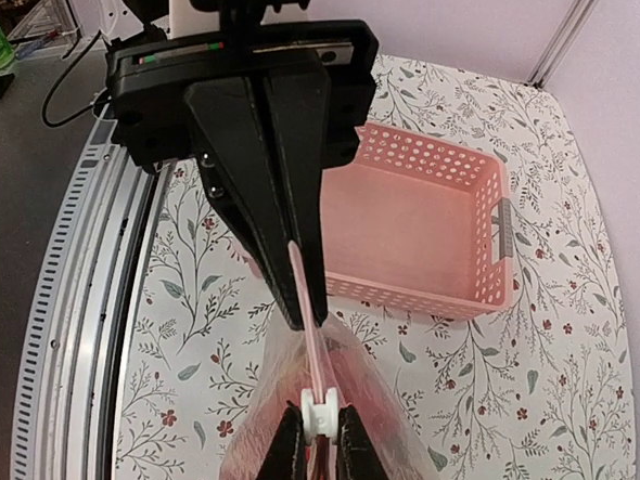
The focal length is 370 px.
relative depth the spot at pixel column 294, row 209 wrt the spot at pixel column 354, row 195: -377 millimeters
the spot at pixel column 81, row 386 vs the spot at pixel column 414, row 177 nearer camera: the spot at pixel column 81, row 386
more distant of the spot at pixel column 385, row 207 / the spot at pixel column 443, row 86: the spot at pixel column 443, row 86
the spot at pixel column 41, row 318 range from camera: 367 millimeters
